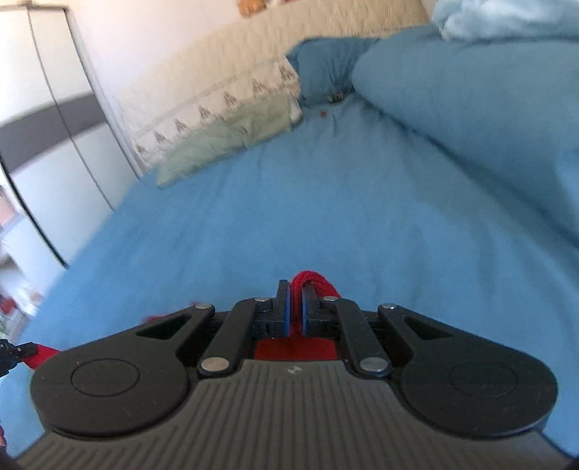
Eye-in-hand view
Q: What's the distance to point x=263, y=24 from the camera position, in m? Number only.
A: 0.953
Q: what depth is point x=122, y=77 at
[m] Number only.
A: 1.110
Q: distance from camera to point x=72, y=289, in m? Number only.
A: 0.522
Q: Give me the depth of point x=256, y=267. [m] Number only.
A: 0.332
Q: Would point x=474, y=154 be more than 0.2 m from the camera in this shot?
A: yes
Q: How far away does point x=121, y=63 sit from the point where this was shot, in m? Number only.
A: 1.066
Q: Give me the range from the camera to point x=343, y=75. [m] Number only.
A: 0.911
